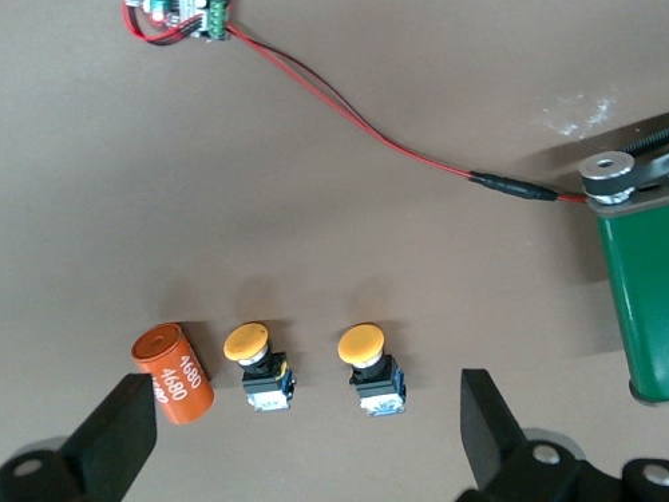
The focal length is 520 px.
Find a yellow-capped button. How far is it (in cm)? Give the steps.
Location: (361, 344)
Opposite edges: (339, 344), (383, 344)
Apparent span = 383 - 339 = 44 px
Physical span ~ 3.7 cm
Distance from the camera = focal length * physical span / apparent span = 520 * 3.7 / 44 = 43.7 cm
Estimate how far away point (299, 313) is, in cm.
44.1
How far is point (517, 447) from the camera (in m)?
0.11
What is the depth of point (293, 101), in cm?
35.4
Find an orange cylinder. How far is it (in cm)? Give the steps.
Location: (162, 354)
Opposite edges: (150, 329), (197, 418)
Apparent span = sqrt((197 - 150)**2 + (418 - 329)**2) = 101 px
Physical span ~ 9.0 cm
Distance from the camera = focal length * physical span / apparent span = 520 * 9.0 / 101 = 46.3 cm
